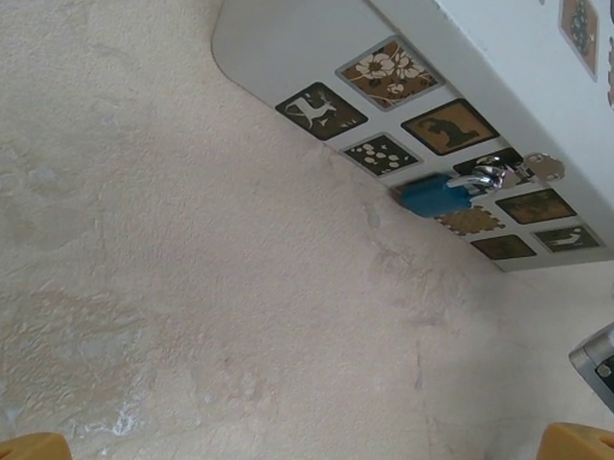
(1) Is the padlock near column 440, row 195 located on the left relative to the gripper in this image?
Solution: no
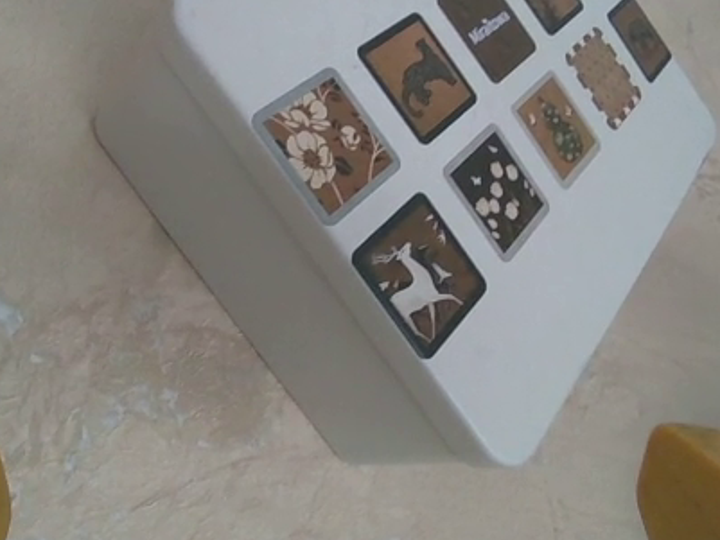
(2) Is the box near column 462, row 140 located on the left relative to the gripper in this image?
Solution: no
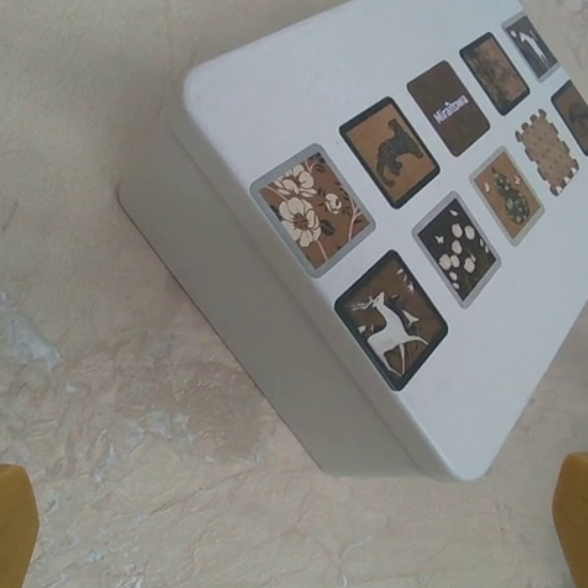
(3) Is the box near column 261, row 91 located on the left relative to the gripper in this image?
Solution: yes
